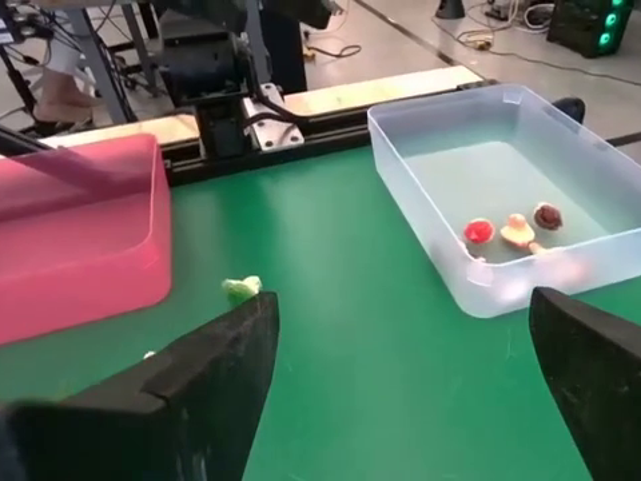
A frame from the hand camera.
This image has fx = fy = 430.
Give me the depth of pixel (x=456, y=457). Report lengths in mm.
about 273 mm
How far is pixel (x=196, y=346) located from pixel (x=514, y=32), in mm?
about 3866 mm
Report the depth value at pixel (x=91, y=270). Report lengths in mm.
about 332 mm
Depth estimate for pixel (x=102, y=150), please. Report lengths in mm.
about 459 mm
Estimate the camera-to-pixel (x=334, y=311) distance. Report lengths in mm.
about 371 mm
